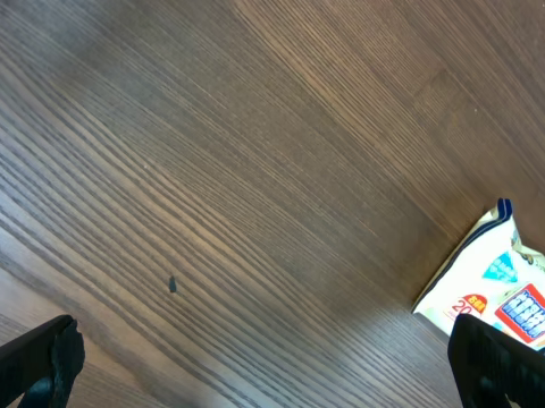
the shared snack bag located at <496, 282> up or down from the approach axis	down
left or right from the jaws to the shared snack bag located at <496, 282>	right
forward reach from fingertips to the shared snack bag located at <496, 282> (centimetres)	20.4
